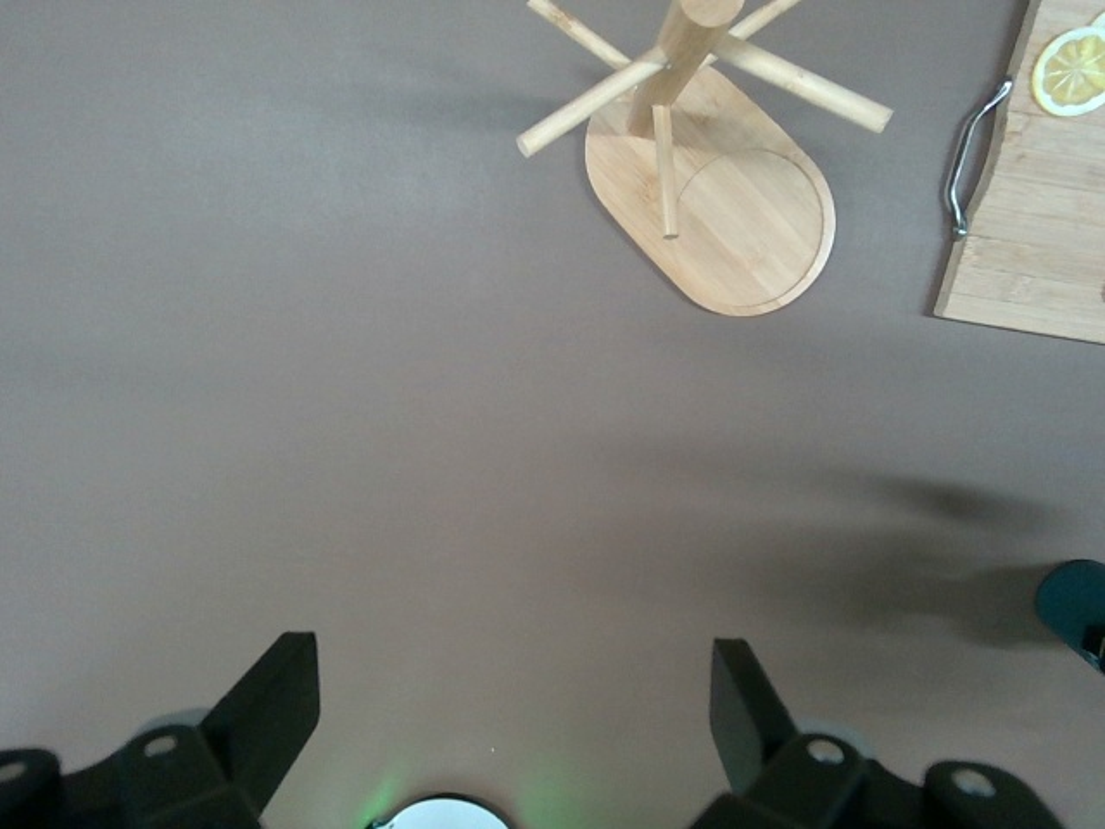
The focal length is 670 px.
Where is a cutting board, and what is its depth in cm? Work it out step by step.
Location: (1026, 272)
Edge pixels: (1020, 38), (1020, 329)
Apparent size = 329 - 38 = 291 px
Real size: about 21.4 cm
Depth = focal length * real size / apparent size = 670 * 21.4 / 291 = 49.3 cm
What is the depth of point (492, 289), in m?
0.552
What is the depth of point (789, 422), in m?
0.576
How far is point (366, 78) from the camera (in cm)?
51.2
